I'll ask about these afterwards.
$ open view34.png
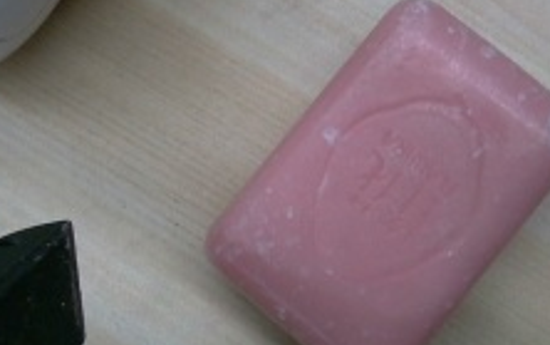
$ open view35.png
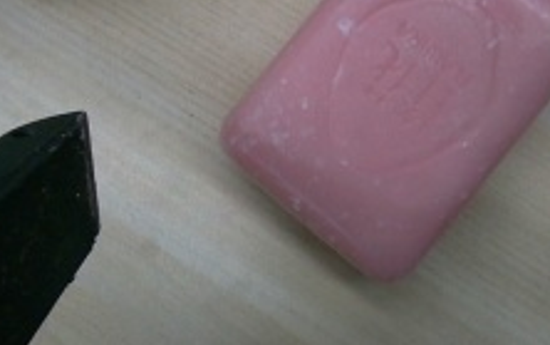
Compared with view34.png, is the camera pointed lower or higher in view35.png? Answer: lower
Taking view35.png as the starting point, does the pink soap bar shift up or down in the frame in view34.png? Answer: down
